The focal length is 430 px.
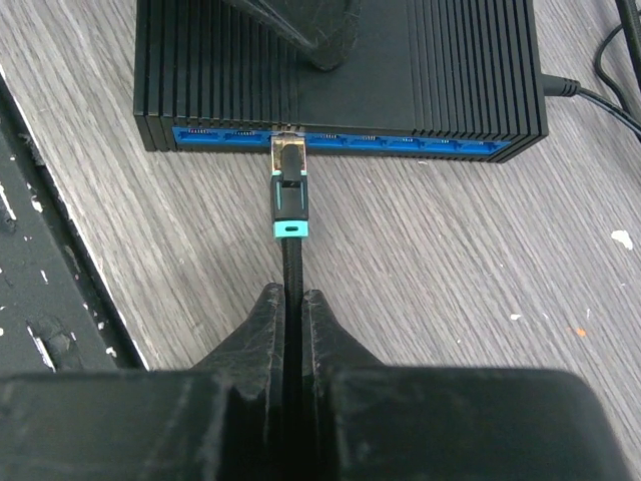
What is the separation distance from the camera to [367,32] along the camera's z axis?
146 mm

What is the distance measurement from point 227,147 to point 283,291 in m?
0.06

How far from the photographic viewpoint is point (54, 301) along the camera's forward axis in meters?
0.14

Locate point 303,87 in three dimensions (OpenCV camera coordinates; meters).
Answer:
(-0.005, -0.049, 0.139)

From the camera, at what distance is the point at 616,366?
176 millimetres

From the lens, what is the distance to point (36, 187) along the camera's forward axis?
141 mm

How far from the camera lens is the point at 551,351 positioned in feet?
0.56

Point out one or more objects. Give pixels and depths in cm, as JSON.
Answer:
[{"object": "switch", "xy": [336, 70], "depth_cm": 14.2}, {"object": "plug", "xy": [289, 190], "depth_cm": 14.0}]

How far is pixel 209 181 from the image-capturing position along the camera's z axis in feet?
0.50

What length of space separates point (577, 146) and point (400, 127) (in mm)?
96

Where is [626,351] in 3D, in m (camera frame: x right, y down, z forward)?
(0.124, 0.045, 0.178)

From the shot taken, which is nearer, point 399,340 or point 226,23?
point 226,23

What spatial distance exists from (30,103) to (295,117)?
92 millimetres

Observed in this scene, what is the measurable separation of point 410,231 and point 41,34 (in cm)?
15.1

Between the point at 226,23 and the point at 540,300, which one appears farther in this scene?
the point at 540,300

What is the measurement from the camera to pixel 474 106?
149 millimetres

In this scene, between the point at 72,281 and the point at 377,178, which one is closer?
the point at 72,281

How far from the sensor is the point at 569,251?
0.18 m
